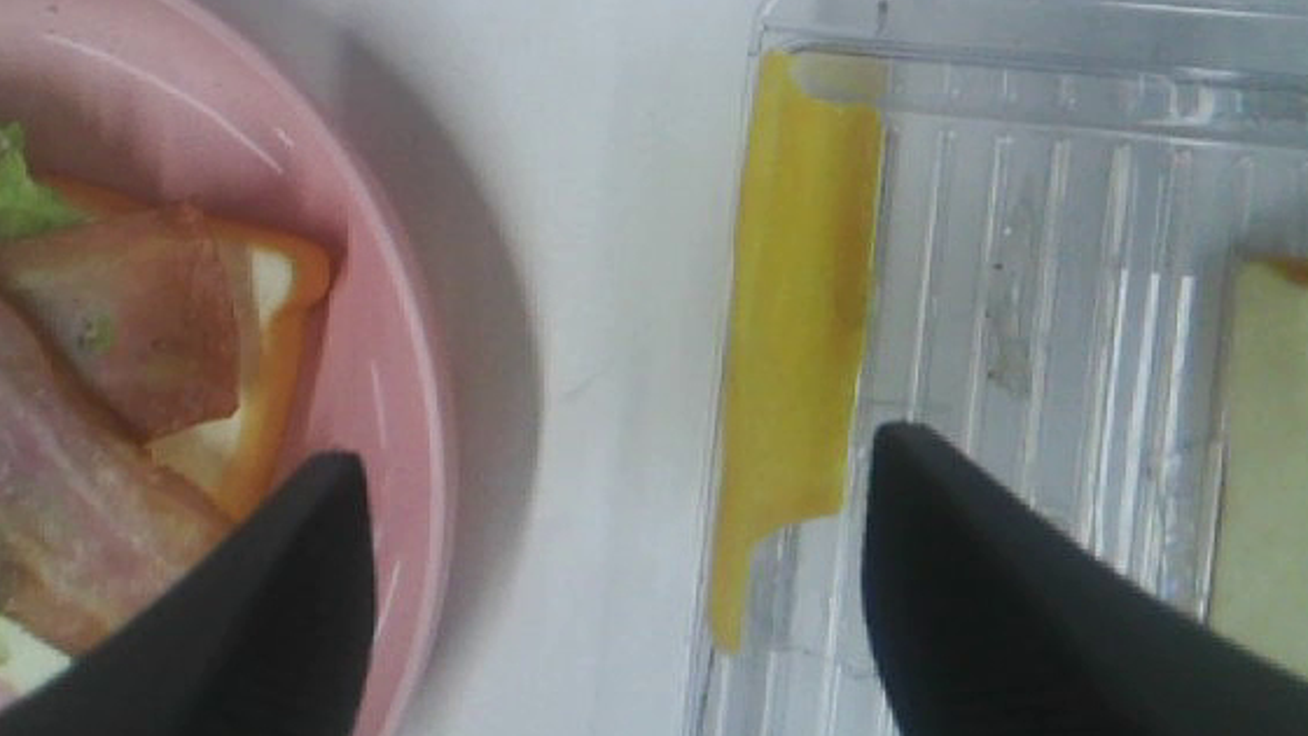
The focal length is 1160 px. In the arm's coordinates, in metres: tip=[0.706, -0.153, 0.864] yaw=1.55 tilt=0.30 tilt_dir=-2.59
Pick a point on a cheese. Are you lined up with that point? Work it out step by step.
Cheese: pixel (795, 307)
Spot straight below the gripper: (681, 307)
Gap right in the picture ≈ 0.022 m
Gap up in the picture ≈ 0.005 m
Picture right, in the arm's axes = (cos(yaw), sin(yaw)) = (cos(1.55), sin(1.55)) = (0.021, 1.000)
Picture up, in the arm's axes = (-sin(yaw), cos(yaw)) = (-1.000, 0.021)
Move = gap right * picture right + gap up * picture up = 0.022 * (0.021, 1.000) + 0.005 * (-1.000, 0.021) = (-0.005, 0.022) m
Target = tip + move = (0.706, -0.153) + (-0.005, 0.022) = (0.701, -0.131) m
Distance to move = sqrt((-0.005)^2 + 0.022^2) = 0.023 m
Lined up (within 0.02 m)? 0.023 >= 0.02, so no
